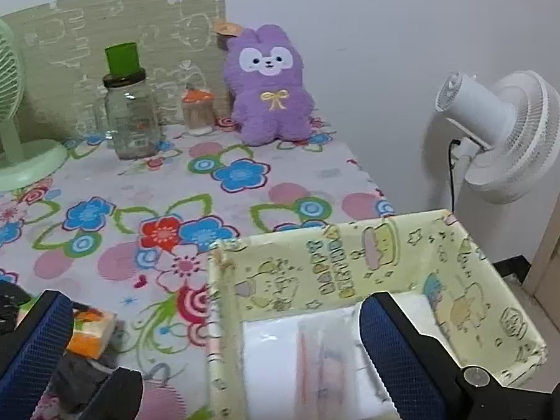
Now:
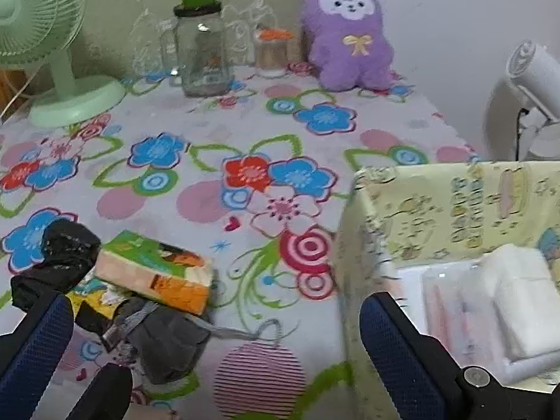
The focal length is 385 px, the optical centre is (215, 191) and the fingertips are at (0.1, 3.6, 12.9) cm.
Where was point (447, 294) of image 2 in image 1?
[312, 342]
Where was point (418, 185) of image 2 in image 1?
[271, 250]
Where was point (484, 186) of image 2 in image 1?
[344, 245]
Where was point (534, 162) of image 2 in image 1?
[402, 216]
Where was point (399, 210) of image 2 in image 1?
[259, 271]
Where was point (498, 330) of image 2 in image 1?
[367, 372]
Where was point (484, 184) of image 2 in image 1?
[343, 243]
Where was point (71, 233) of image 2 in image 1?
[8, 292]
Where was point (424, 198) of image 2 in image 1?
[281, 260]
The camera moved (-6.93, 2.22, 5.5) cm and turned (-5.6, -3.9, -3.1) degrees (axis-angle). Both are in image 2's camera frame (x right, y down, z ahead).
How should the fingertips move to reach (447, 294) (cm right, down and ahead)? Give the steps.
Same point in image 1: (312, 342)
Lens distortion: too large to triangulate
Estimated depth ≈ 23.0 cm
Right of the camera ≈ 16.4 cm
Down from the camera ≈ 7.3 cm
From the fingertips = (right, down, depth) - fingertips = (16.4, 7.3, 23.0) - (0.1, 3.6, 12.9) = (16.3, 3.7, 10.1) cm
If I closed now, would that point be between the fingertips? no
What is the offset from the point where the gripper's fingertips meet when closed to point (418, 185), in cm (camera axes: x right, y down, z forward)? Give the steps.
Same point in image 1: (271, 250)
Lens distortion: too large to triangulate
Estimated depth ≈ 21.6 cm
Right of the camera ≈ 12.6 cm
Down from the camera ≈ -0.4 cm
From the fingertips = (right, down, depth) - fingertips = (12.6, -0.4, 21.6) - (0.1, 3.6, 12.9) = (12.5, -4.0, 8.7) cm
If I closed now, would that point be between the fingertips? no
